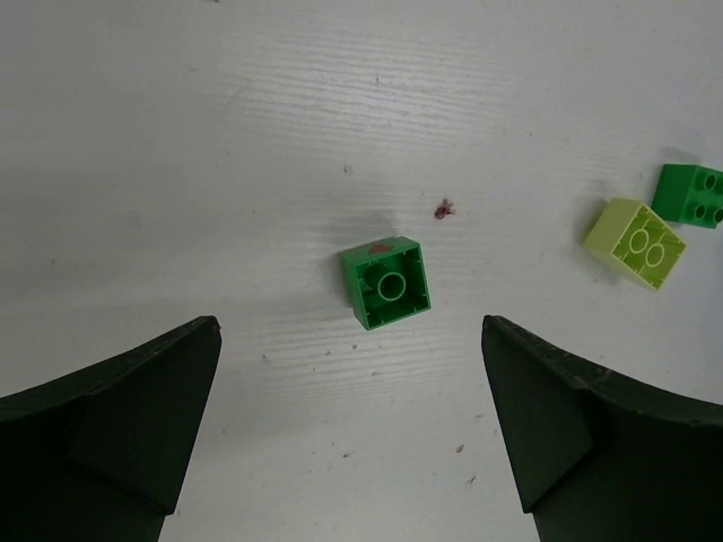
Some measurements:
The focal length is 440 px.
The lime brick at x=630, y=239 measures 35 millimetres across.
Measured from the camera, the lime brick at x=630, y=239 is 229 millimetres away.
